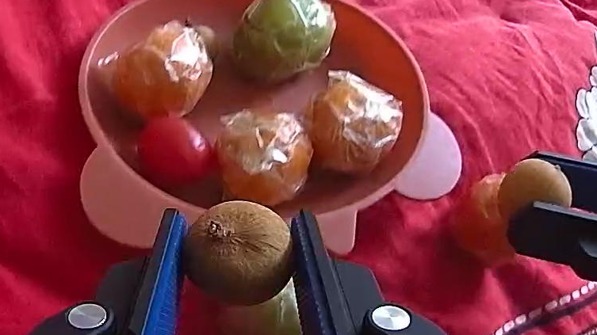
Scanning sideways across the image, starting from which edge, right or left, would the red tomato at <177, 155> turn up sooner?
Left
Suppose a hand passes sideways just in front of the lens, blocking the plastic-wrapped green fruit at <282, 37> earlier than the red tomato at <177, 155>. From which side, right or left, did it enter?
Right
